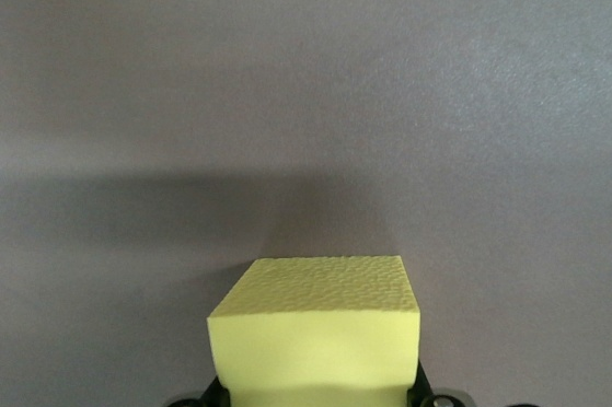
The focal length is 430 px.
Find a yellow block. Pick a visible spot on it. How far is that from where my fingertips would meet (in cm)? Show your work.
Where the fingertips would meet: pixel (325, 365), depth ≈ 16.4 cm
Yellow block: pixel (314, 335), depth ≈ 11.5 cm
Ahead = object depth - fingertip depth = 11.5 - 16.4 = -4.9 cm
Right of the fingertips ≈ 0.0 cm
Down from the fingertips ≈ -2.6 cm
Straight-line distance = sqrt(ahead^2 + right^2 + down^2) = sqrt((-4.9)^2 + 0.0^2 + (-2.6)^2) = 5.5 cm
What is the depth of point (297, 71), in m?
0.163
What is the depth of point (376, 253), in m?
0.176
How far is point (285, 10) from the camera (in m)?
0.160
